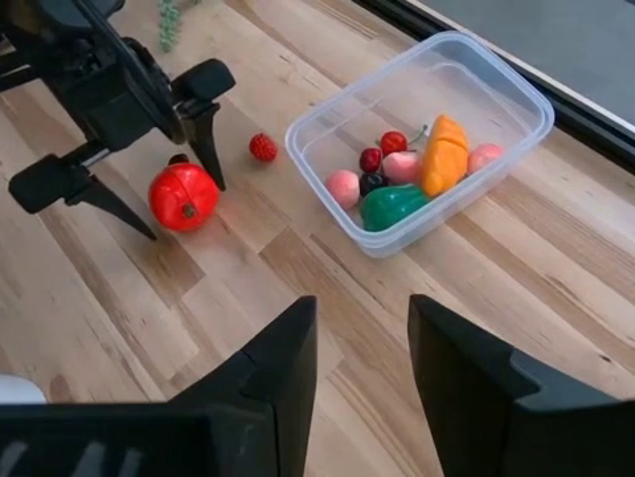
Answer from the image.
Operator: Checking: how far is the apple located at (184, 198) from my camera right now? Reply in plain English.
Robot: The photo places the apple located at (184, 198) at a depth of 36.8cm.
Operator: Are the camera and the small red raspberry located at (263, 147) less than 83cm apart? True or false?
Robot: true
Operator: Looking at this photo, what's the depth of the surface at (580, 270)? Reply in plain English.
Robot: In camera coordinates, the surface at (580, 270) has a depth of 33.7cm.
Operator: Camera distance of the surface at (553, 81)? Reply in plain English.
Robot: The surface at (553, 81) has a depth from the camera of 39.4cm.
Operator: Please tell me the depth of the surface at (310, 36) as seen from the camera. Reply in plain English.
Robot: From the viewpoint of this photo, the surface at (310, 36) is 48.0cm away.
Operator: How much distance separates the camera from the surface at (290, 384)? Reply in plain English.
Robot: The photo places the surface at (290, 384) at a depth of 6.7cm.
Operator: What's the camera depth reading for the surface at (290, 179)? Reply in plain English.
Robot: The range from the camera to the surface at (290, 179) is 41.1cm.
